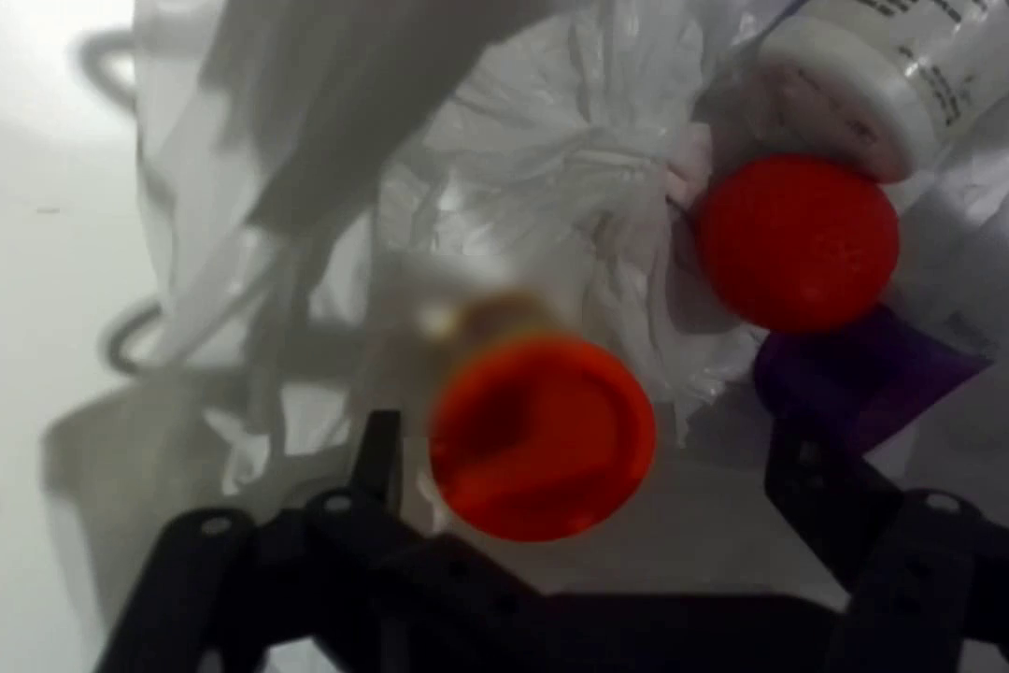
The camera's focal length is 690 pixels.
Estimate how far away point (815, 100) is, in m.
0.154
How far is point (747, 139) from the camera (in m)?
0.180
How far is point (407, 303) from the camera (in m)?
0.188
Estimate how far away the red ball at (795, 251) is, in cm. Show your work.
True size: about 4.3 cm
Edges: (795, 154), (795, 333)
Size in pixels = 333 - 154 = 179 px
Distance from the camera = focal length * true size / size in pixels = 690 * 4.3 / 179 = 16.6 cm
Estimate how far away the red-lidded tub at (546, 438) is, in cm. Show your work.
True size: about 4.7 cm
Edges: (467, 521), (589, 343)
Size in pixels = sqrt((589 - 467)^2 + (521 - 343)^2) = 216 px
Distance from the camera = focal length * true size / size in pixels = 690 * 4.7 / 216 = 15.0 cm
